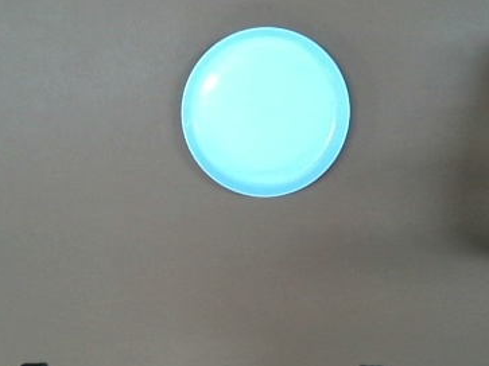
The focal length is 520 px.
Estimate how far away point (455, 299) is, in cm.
62.4
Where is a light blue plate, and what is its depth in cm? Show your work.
Position in the image: (266, 111)
Opposite edges: (266, 27), (266, 195)
Size in pixels = 195 - 27 = 168 px
True size ≈ 18.5 cm
Distance = focal length * true size / size in pixels = 520 * 18.5 / 168 = 57.3 cm
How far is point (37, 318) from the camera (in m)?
0.651
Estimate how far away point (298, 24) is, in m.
0.578
